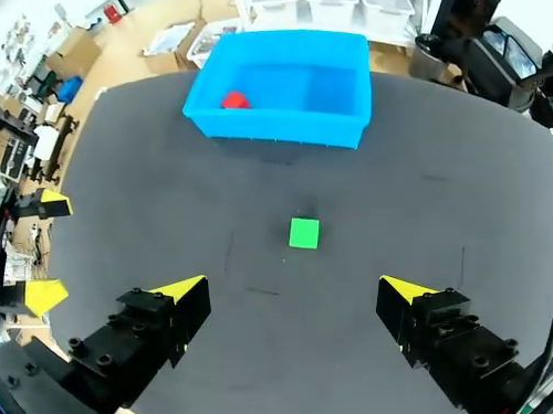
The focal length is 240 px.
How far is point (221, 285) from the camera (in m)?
0.26
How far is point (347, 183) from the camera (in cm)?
28.1
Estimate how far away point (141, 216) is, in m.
0.29
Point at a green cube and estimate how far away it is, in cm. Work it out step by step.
Position in the image: (303, 232)
Edge pixels: (303, 249), (306, 218)
Size in the image = sqrt((306 - 303)^2 + (249 - 218)^2) = 31 px
Real size ≈ 3.2 cm
Distance from the camera = focal length * real size / size in the image = 240 * 3.2 / 31 = 24.8 cm
